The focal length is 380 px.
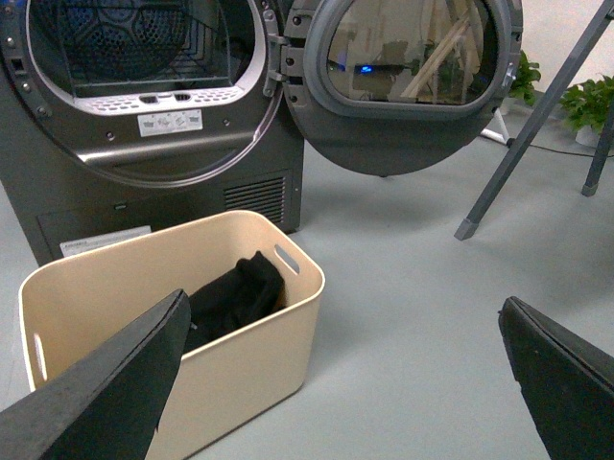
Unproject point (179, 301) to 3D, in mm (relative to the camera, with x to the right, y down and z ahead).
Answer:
(-31, 16, 95)

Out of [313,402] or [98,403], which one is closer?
[98,403]

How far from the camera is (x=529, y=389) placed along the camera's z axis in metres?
0.09

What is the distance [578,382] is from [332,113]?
0.83 meters

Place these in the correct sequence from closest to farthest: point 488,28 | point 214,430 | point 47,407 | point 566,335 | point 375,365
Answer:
point 47,407 < point 566,335 < point 214,430 < point 375,365 < point 488,28

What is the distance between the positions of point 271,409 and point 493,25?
93.5cm

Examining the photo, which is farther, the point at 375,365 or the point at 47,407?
the point at 375,365

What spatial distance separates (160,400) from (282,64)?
0.81 meters

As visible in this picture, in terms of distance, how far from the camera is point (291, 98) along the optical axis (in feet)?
2.71

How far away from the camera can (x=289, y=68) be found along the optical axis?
0.80 m

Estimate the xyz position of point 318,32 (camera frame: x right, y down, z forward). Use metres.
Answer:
(0.023, -0.408, 0.763)

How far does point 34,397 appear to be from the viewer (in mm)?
63

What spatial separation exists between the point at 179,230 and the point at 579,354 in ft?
2.16

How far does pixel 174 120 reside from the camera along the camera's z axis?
78.2cm

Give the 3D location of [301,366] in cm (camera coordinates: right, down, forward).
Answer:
(-0.8, 20.4, 59.7)

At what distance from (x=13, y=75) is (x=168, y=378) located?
2.446ft

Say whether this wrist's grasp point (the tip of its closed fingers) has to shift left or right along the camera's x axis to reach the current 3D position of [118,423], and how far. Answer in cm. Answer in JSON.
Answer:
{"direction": "left", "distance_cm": 4.5}

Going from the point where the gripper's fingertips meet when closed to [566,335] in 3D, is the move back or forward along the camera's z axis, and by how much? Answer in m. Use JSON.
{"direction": "back", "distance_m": 0.020}

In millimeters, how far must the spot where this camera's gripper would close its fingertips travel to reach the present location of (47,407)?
67

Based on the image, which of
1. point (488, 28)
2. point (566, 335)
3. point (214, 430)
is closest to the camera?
point (566, 335)

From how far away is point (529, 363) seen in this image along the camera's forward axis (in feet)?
0.29

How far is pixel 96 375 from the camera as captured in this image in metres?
0.07

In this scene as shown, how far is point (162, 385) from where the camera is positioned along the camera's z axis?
0.09m

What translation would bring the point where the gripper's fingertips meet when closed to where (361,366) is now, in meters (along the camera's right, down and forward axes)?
(0.089, 0.221, 0.597)

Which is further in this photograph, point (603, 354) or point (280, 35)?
point (280, 35)

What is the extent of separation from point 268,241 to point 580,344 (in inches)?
24.54

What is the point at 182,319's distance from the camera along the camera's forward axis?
0.316 feet
